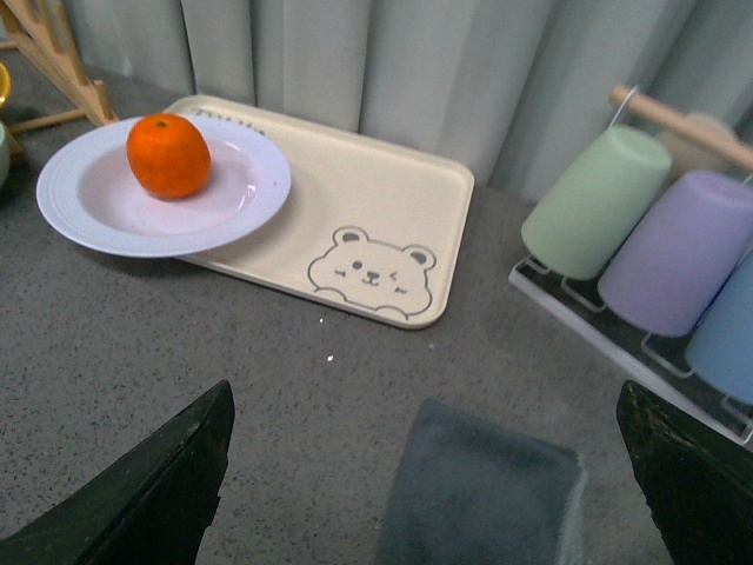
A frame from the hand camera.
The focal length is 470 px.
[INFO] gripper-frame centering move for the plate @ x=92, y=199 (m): left: 0.27, down: 0.08
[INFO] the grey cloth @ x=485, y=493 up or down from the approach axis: down
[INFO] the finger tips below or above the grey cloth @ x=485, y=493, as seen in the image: above
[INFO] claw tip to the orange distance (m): 0.40
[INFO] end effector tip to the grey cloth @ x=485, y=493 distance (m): 0.24
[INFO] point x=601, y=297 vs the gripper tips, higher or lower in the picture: higher
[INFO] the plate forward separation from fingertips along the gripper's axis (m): 0.34
